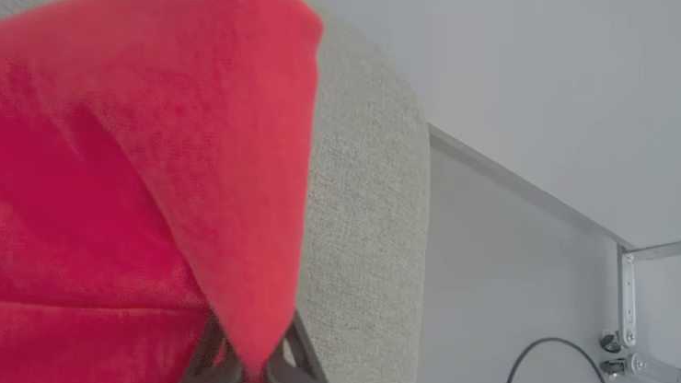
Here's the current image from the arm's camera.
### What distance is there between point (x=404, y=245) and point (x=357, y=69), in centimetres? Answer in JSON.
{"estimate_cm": 13.1}

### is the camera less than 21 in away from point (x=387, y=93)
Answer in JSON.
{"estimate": true}

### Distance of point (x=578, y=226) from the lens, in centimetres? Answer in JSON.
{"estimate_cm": 101.4}

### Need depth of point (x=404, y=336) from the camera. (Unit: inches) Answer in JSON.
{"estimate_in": 10.9}

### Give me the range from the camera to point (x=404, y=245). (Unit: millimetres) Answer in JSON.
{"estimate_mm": 303}

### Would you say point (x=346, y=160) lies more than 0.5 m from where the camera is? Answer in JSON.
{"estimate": false}

